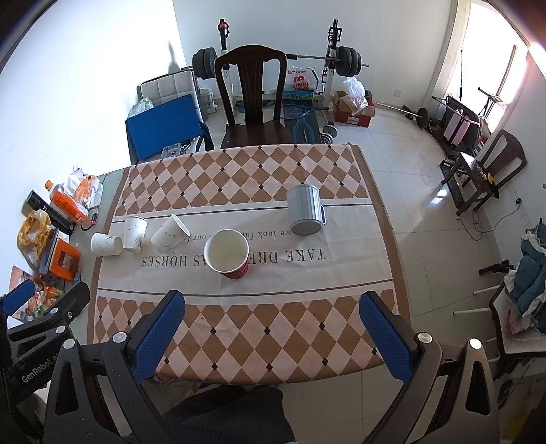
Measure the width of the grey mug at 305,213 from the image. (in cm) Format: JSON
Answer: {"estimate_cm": 8.0}
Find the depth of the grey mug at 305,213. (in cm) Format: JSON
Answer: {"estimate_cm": 47.2}
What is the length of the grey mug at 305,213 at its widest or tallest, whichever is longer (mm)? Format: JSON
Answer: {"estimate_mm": 127}
